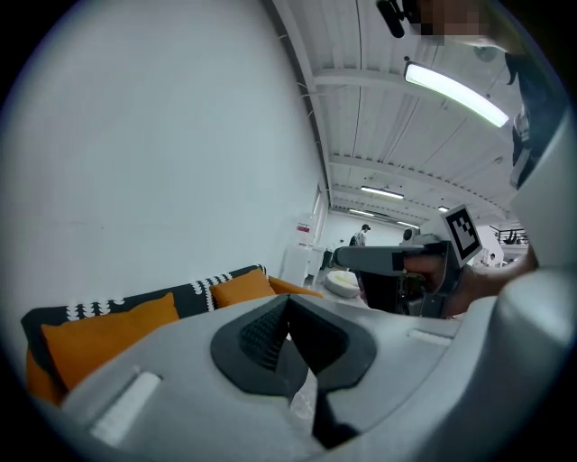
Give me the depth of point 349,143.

91.6in

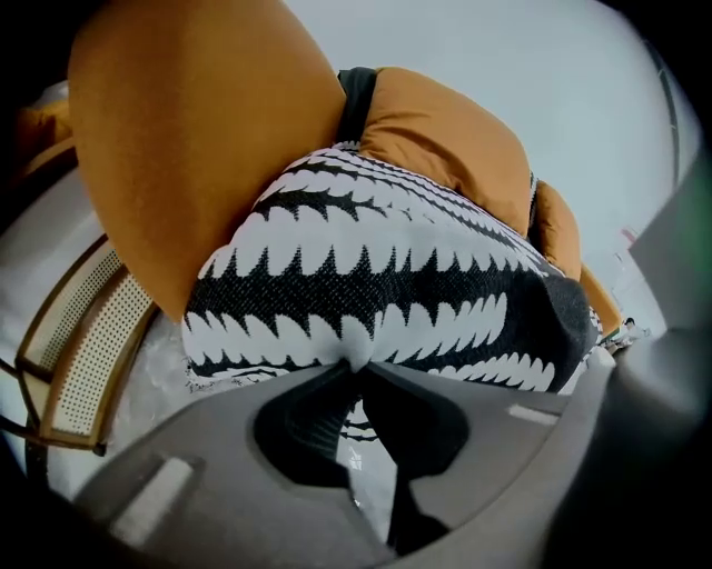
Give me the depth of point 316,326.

3.8in

